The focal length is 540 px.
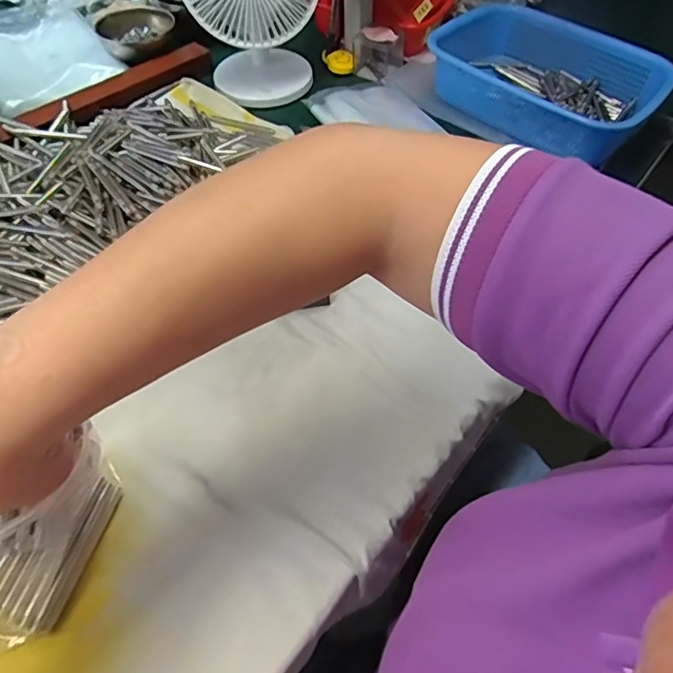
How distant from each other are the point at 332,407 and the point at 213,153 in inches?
14.29

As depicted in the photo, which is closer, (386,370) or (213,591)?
(213,591)

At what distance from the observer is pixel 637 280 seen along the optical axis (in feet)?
0.60

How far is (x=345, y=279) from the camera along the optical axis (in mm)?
243

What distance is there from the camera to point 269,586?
37.8cm

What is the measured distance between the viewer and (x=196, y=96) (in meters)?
0.74

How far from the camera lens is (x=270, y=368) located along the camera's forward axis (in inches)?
19.25

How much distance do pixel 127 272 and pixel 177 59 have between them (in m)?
0.72

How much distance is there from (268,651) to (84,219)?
453mm

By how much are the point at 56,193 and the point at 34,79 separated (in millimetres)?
288

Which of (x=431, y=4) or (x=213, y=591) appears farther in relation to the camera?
(x=431, y=4)

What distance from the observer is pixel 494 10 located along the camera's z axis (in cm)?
66.0

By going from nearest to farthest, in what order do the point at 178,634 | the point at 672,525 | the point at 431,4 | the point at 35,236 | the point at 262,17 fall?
the point at 672,525 < the point at 178,634 < the point at 35,236 < the point at 262,17 < the point at 431,4

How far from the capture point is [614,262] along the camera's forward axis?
188 mm

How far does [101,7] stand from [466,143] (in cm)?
90.7

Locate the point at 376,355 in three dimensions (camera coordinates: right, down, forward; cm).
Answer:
(3.8, 1.7, 48.9)

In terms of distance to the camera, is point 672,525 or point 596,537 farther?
point 596,537

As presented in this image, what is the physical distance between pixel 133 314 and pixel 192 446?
0.24m

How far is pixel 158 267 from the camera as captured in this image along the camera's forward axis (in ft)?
0.73

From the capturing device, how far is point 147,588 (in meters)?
0.38

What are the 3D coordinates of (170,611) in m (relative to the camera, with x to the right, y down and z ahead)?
(-0.109, 0.180, 0.375)

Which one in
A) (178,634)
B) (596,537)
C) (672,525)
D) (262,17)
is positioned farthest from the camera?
(262,17)

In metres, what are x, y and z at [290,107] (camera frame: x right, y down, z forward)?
(-0.060, -0.303, 0.697)
